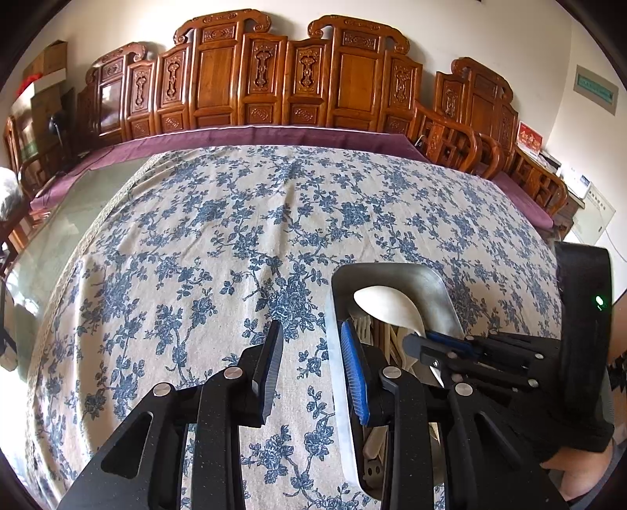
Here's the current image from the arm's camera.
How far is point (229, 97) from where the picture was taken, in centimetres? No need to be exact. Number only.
93
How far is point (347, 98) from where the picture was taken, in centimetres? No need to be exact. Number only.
98
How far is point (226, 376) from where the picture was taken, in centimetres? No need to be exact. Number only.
8
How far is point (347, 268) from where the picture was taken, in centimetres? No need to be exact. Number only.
23
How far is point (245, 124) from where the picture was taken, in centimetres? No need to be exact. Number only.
103
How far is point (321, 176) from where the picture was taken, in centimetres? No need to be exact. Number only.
45
